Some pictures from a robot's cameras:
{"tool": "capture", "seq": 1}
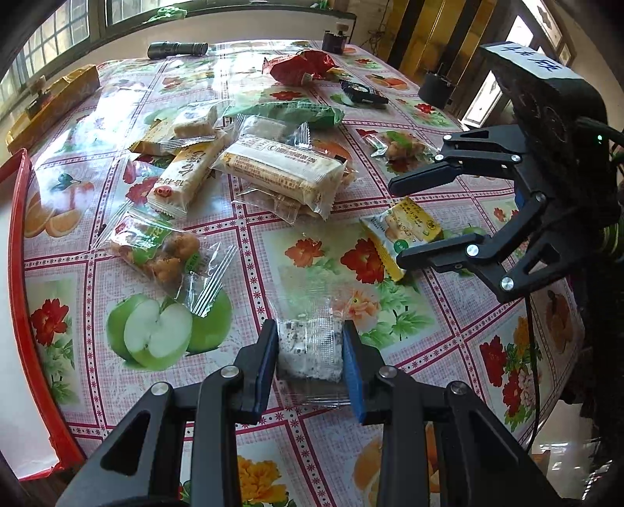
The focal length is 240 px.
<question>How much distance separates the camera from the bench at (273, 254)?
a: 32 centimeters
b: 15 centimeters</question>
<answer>b</answer>
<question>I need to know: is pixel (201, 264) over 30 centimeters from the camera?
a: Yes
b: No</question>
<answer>b</answer>
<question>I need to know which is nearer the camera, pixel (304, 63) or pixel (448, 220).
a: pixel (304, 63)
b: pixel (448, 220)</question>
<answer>b</answer>
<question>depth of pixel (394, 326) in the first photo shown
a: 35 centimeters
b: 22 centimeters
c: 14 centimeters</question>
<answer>c</answer>
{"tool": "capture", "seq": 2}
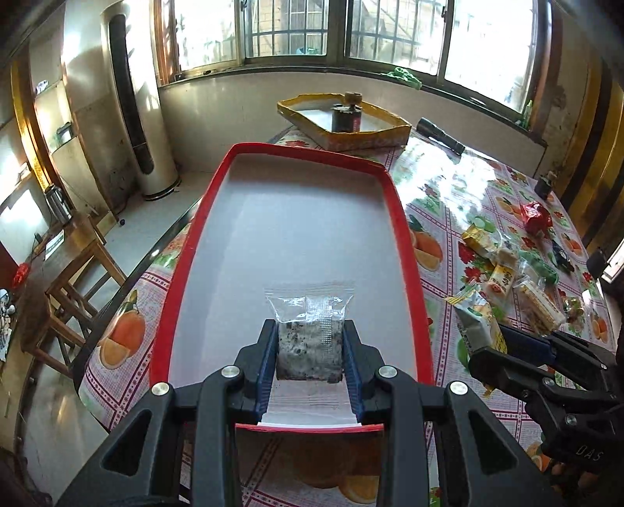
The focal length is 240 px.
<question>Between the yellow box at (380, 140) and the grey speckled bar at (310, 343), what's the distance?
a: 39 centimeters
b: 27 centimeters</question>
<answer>a</answer>
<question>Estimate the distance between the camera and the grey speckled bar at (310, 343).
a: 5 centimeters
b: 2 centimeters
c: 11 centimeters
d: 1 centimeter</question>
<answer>c</answer>
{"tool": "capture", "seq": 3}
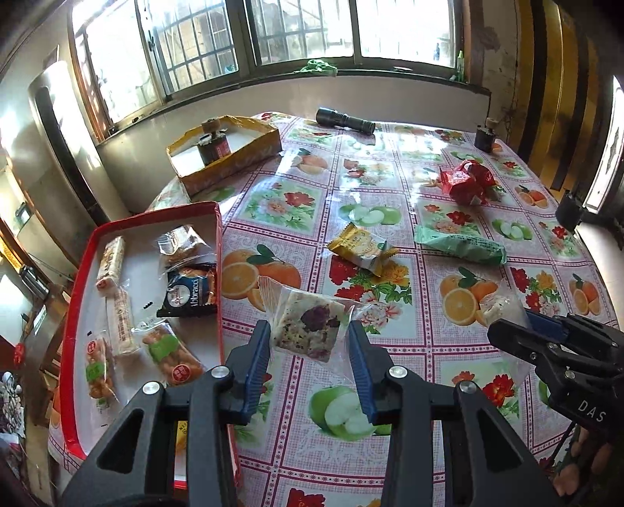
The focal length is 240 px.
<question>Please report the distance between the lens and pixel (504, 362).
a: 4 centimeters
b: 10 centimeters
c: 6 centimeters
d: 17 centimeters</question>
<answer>d</answer>
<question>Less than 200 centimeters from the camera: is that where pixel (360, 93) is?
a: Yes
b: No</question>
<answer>a</answer>
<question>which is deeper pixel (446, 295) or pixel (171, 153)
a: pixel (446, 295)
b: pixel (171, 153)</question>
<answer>b</answer>
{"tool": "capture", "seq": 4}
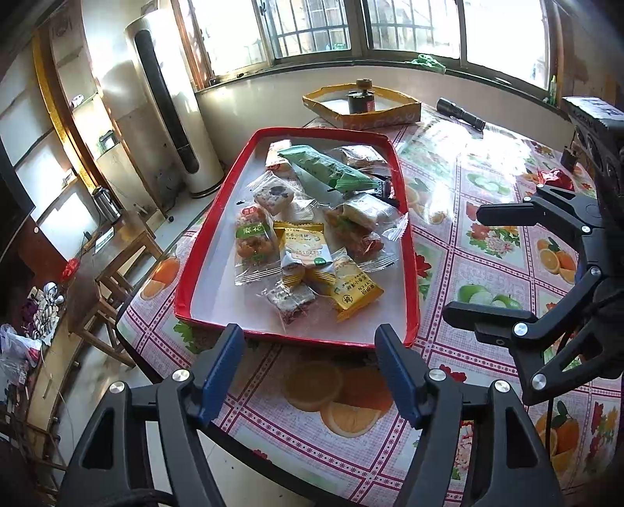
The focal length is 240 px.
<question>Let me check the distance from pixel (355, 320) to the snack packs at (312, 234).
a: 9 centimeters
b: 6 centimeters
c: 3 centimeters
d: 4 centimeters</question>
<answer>a</answer>
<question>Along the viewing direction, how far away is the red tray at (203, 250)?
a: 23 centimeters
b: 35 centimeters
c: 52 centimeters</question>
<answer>a</answer>
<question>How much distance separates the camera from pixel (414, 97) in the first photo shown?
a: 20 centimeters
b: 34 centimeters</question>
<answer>b</answer>
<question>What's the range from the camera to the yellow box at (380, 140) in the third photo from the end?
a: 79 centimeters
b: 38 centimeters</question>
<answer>b</answer>
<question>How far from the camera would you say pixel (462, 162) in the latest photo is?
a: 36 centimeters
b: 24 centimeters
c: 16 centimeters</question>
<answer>a</answer>
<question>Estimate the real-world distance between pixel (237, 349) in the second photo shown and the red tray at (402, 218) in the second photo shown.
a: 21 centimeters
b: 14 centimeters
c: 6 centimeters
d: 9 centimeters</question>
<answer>a</answer>
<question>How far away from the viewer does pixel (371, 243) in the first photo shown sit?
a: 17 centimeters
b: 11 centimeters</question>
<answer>a</answer>
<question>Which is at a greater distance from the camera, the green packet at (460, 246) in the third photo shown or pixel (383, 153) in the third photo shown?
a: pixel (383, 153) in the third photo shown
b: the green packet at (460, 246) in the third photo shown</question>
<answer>a</answer>
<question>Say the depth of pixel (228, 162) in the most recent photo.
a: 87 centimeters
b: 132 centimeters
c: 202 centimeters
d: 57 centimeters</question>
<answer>c</answer>
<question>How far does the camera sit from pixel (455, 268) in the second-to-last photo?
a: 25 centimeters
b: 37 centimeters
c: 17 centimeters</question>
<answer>a</answer>
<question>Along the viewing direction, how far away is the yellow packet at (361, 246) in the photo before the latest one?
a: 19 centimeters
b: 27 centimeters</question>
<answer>b</answer>
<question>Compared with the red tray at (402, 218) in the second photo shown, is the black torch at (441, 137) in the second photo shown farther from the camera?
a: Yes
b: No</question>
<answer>a</answer>
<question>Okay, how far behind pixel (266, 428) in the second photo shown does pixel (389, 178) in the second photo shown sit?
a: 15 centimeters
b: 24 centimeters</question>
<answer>a</answer>
